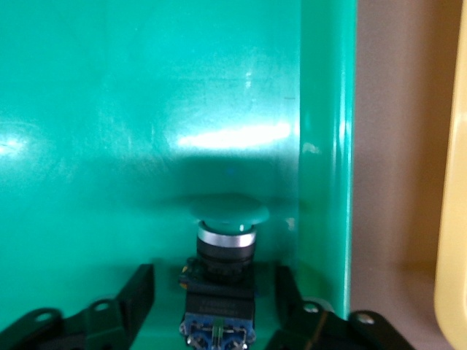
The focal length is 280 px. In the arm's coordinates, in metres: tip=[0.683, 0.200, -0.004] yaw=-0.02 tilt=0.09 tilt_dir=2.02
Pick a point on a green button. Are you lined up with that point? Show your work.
Green button: at (220, 251)
Where the gripper would land: (216, 279)
Gap right in the image ≈ 0.005 m
Gap up in the image ≈ 0.025 m
Image right, in the arm's axes = (cos(yaw), sin(yaw)) = (cos(-0.02), sin(-0.02)) = (1.000, -0.020)
Image up, in the arm's axes = (-sin(yaw), cos(yaw)) = (0.020, 1.000)
Move = gap right × image right + gap up × image up = 0.005 × (1.000, -0.020) + 0.025 × (0.020, 1.000) = (0.005, 0.025) m
Goal = tip + move = (0.683, 0.200) + (0.005, 0.025) = (0.688, 0.225) m
Distance to move = √(0.005² + 0.025²) = 0.025 m
Lined up (within 0.02 m)? 0.025 ≥ 0.02, so no
